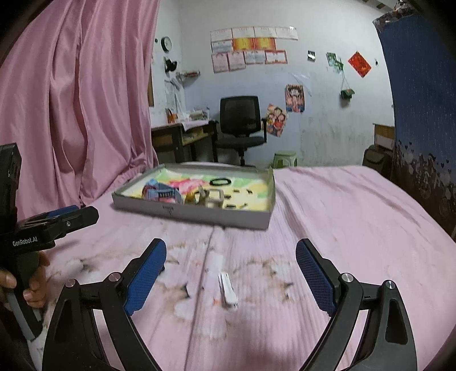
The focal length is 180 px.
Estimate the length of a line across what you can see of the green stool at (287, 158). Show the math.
Physical size ≈ 25.7 cm
Edges: (273, 160), (296, 157)
Size in pixels = √((296 - 273)² + (160 - 157)²) = 23 px
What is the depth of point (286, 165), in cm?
182.8
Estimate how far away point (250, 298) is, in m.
0.15
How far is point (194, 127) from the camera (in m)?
1.42
